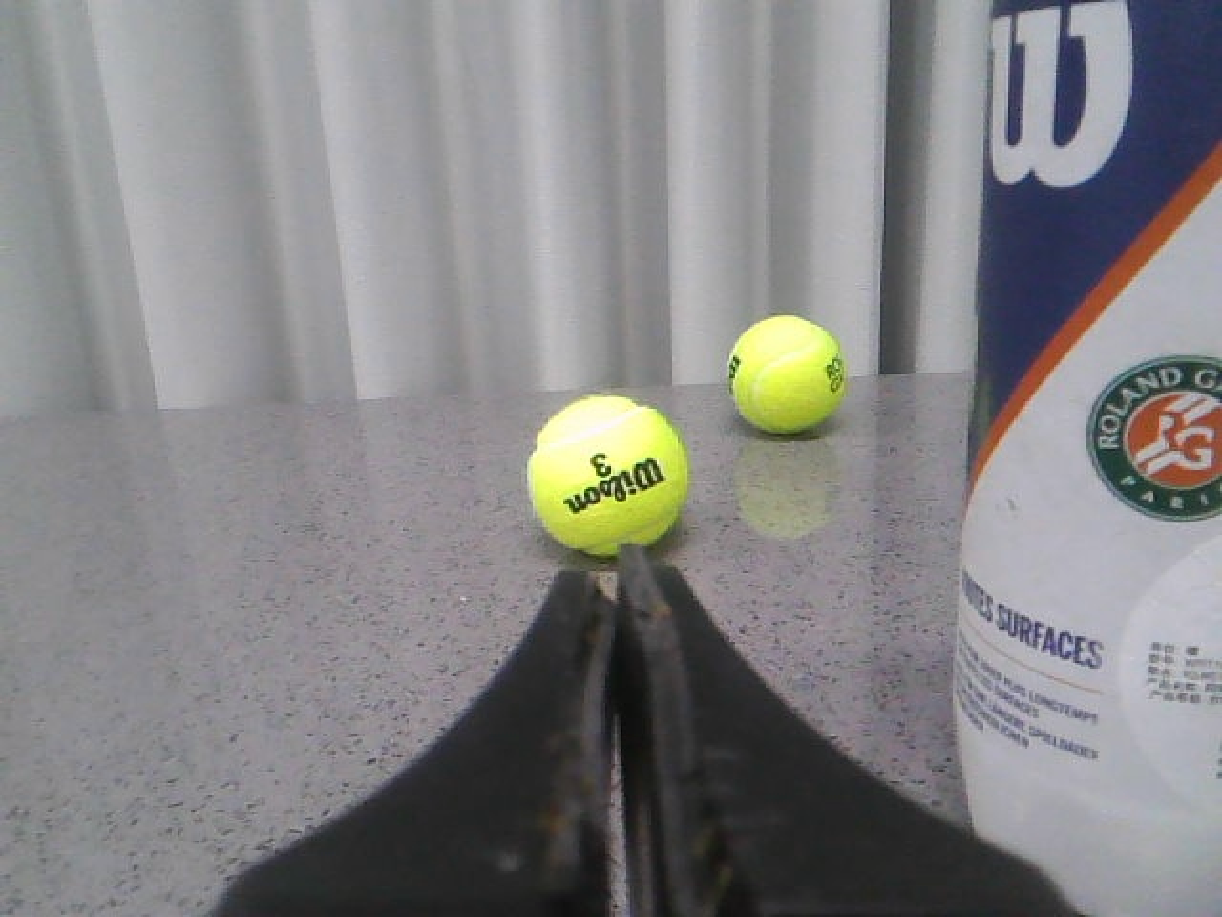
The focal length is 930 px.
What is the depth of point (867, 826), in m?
0.065
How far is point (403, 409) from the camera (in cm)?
64.5
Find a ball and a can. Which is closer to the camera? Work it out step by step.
Ball: at (606, 476), depth ~ 36.7 cm
Can: at (1100, 480), depth ~ 17.5 cm
Depths: 17.5 < 36.7
Closer: can
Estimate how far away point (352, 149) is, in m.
0.622
